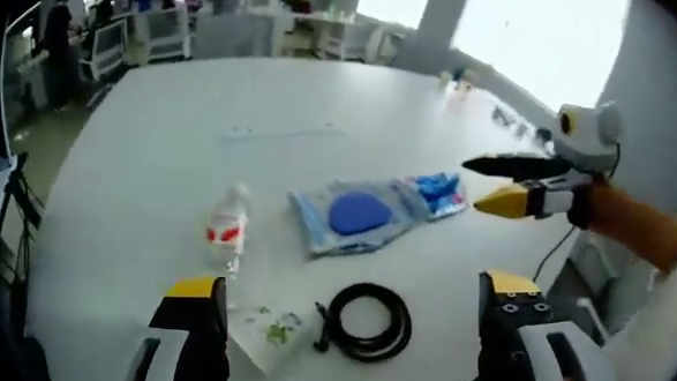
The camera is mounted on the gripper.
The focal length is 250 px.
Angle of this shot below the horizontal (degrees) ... 44 degrees
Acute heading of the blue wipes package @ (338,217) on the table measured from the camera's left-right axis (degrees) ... 20 degrees
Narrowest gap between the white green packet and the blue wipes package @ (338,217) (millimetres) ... 73 millimetres
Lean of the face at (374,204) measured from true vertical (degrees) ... 88 degrees
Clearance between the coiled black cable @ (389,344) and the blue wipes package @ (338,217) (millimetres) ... 50 millimetres
